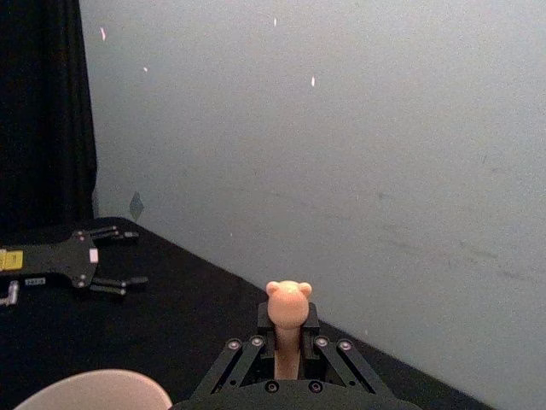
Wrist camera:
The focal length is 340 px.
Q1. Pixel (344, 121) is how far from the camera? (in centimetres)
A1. It's 46.8 cm away.

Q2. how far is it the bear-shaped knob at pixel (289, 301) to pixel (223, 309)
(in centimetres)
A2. That's roughly 43.1 cm.

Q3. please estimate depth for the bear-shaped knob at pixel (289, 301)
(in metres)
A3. Roughly 0.138 m.

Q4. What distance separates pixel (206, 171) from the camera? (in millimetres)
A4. 665 mm or so.

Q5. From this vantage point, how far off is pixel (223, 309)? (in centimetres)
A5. It's 54.1 cm away.

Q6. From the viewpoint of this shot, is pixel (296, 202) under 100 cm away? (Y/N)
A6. Y

